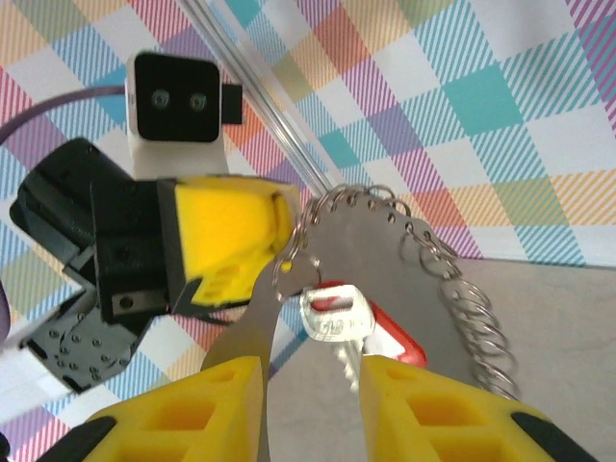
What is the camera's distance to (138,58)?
0.173 m

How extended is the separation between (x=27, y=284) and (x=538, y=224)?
0.872m

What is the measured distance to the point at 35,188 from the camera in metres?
0.222

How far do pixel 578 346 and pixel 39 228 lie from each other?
593mm

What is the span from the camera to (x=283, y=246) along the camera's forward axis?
5.00 inches

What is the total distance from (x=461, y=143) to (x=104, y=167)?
0.518 meters

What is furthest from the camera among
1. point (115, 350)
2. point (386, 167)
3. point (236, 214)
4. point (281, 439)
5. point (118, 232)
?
point (386, 167)

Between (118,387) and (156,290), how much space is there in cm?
68.6

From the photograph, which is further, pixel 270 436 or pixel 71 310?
pixel 270 436

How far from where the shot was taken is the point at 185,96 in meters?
0.187

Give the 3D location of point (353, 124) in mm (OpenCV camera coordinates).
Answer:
(98, -209, 734)

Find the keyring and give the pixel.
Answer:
[385, 250]

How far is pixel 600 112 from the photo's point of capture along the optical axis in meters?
0.425

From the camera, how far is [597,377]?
438 millimetres

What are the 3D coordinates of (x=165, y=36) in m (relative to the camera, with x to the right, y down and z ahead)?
(-0.289, -0.409, 0.782)

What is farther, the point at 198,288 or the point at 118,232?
the point at 118,232

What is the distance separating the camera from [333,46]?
635 mm

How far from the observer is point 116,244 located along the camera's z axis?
6.73 inches
